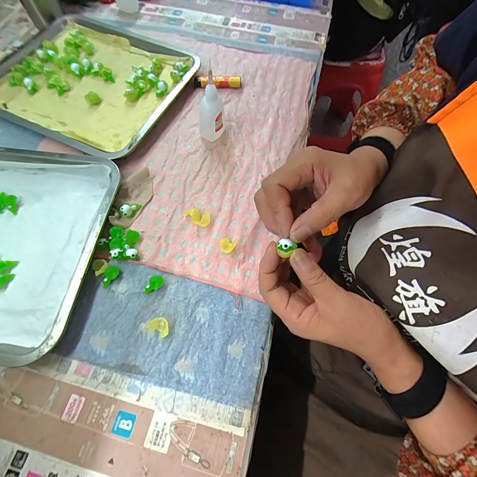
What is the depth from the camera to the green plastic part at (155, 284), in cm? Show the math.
Edge pixels: (144, 288), (164, 281)
Actual size parallel to the image plane: about 2.5 cm
Apparent size = sqrt((164 - 144)^2 + (288 - 281)^2) = 21 px
Focal length: about 250 px
Distance from the camera = focal length * actual size / apparent size = 250 * 2.5 / 21 = 29.8 cm
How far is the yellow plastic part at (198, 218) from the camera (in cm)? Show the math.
Edge pixels: (185, 212), (210, 221)
Actual size parallel to the image plane: about 3.7 cm
Apparent size = sqrt((210 - 185)^2 + (221 - 212)^2) = 27 px
Distance from the camera = focal length * actual size / apparent size = 250 * 3.7 / 27 = 34.3 cm
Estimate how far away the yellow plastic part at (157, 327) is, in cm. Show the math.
Edge pixels: (146, 327), (169, 327)
Actual size parallel to the image plane: about 2.6 cm
Apparent size = 169 - 146 = 23 px
Distance from the camera = focal length * actual size / apparent size = 250 * 2.6 / 23 = 28.3 cm
